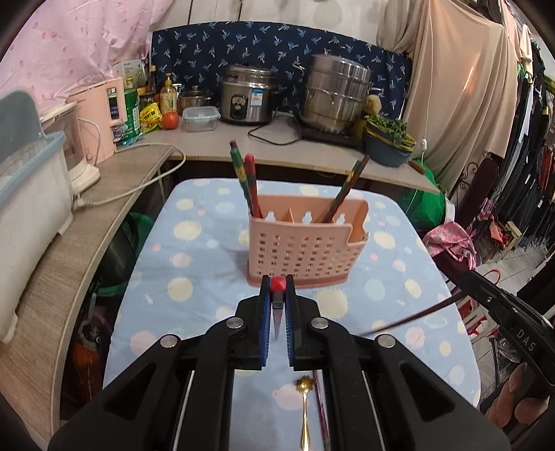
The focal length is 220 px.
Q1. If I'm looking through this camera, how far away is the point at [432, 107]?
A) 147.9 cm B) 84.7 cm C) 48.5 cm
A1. B

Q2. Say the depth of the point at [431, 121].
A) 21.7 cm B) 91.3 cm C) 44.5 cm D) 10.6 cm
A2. B

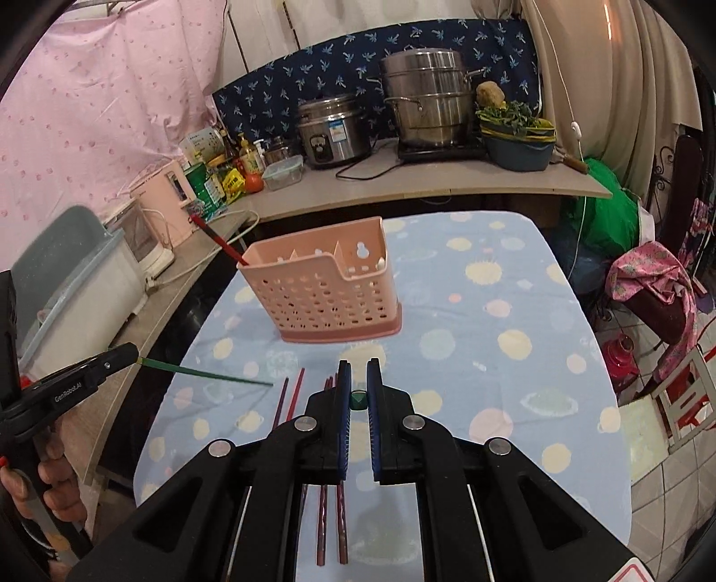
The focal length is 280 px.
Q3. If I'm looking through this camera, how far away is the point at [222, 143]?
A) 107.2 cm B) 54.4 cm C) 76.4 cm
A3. A

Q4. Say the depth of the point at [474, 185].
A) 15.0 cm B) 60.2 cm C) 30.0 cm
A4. B

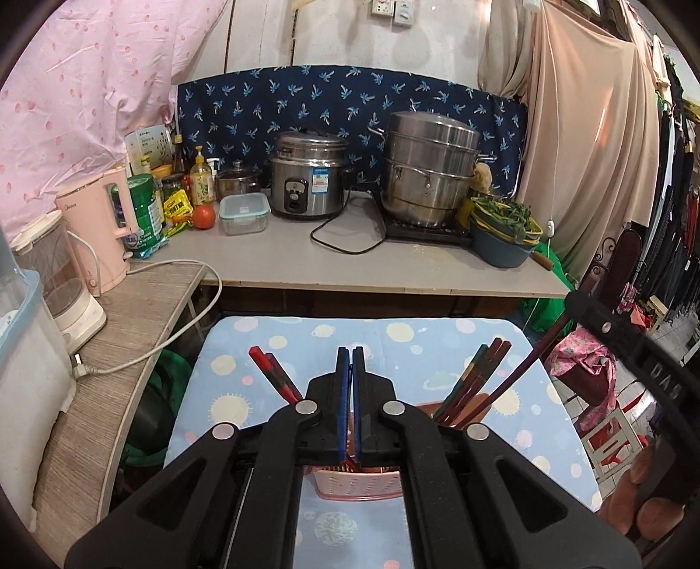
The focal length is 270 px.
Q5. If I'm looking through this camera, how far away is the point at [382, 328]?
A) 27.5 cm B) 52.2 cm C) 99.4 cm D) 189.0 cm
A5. B

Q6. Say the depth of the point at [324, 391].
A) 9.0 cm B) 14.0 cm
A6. A

